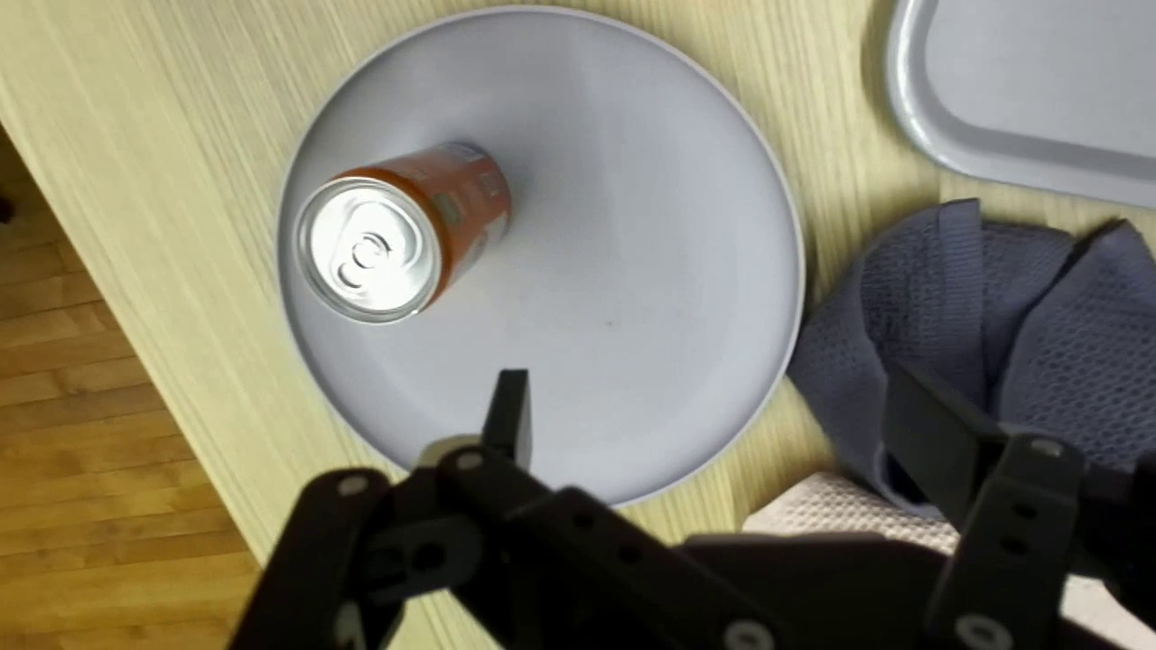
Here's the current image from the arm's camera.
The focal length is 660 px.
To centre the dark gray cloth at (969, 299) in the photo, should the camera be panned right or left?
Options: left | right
right
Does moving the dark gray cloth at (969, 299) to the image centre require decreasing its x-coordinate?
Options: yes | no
yes
